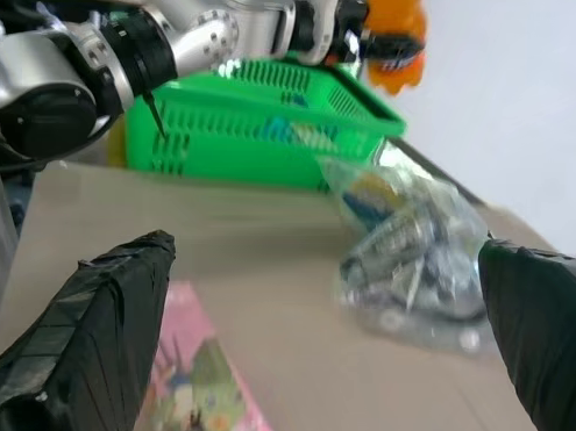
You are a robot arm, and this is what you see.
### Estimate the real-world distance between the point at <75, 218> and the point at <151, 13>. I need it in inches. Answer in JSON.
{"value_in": 9}

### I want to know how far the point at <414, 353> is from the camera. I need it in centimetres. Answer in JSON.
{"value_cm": 45}

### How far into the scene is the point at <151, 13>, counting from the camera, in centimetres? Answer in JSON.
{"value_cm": 34}

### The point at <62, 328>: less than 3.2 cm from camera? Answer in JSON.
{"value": false}

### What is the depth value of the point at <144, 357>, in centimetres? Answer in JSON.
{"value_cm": 8}

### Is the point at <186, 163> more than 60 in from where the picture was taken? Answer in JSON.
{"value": false}

